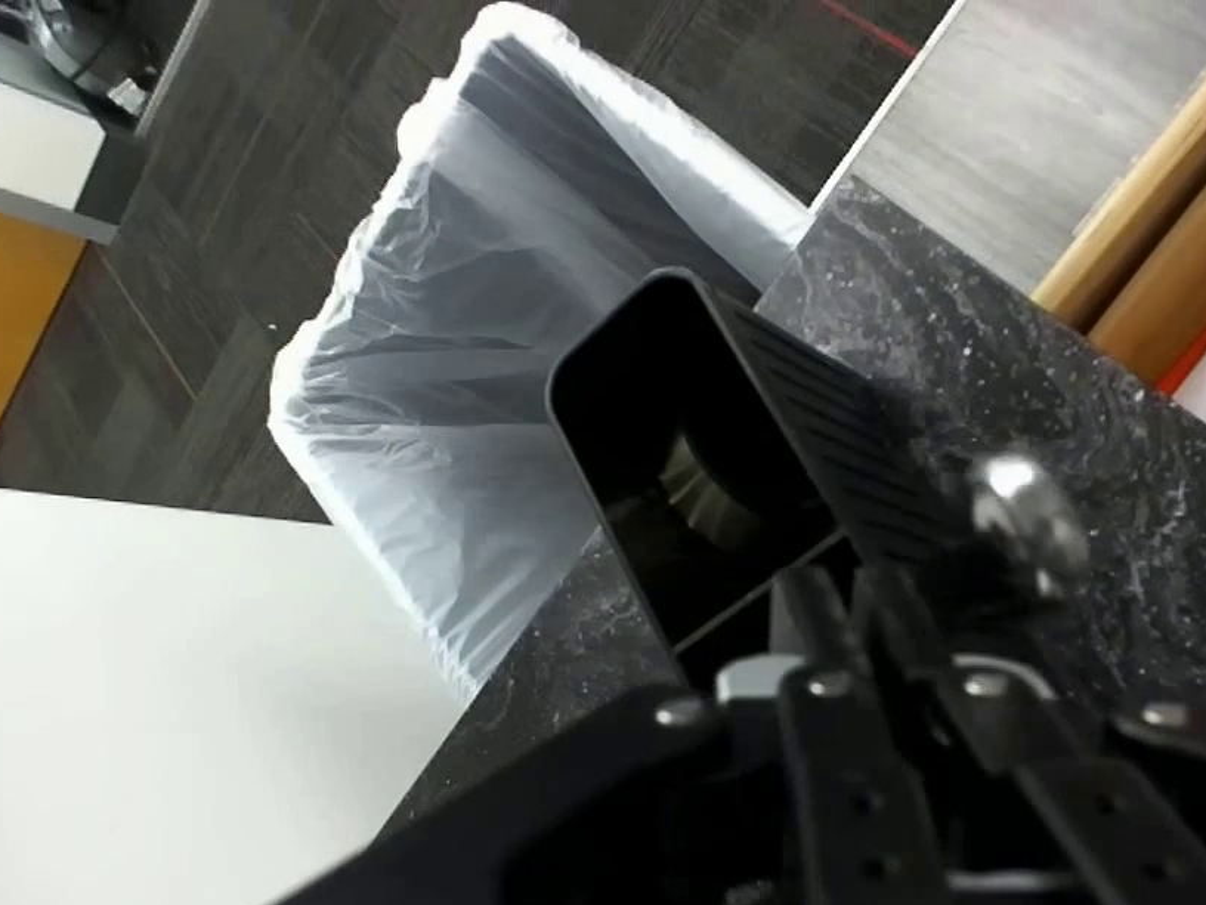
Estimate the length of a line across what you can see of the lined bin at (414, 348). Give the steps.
Physical span ~ 36.9 cm
Edges: (350, 539), (660, 93)
Span in pixels = sqrt((660 - 350)**2 + (539 - 93)**2) = 543 px
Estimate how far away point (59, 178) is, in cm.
235.4
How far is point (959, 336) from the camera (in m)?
0.365
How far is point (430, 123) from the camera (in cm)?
77.2
